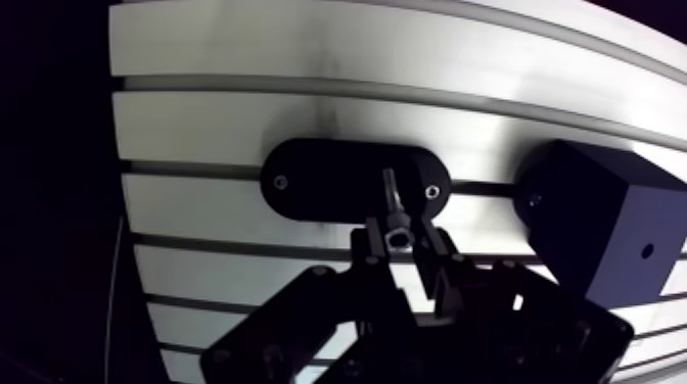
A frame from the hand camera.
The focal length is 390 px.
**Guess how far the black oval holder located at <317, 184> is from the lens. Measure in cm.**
Around 20.7 centimeters.

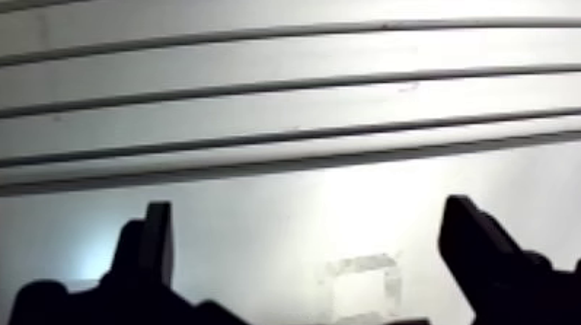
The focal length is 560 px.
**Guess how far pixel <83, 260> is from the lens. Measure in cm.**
Around 53.5 centimeters.

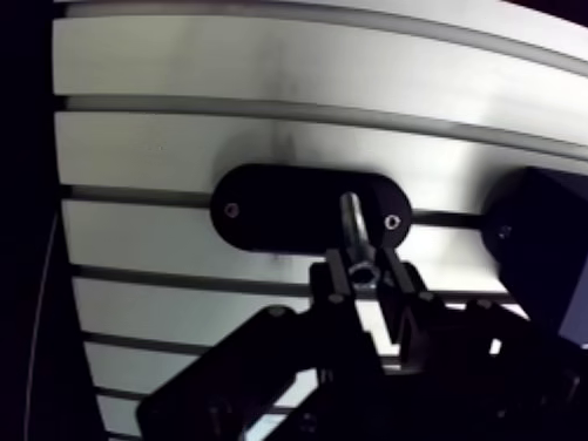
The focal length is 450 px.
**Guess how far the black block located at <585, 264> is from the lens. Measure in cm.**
Around 17.6 centimeters.

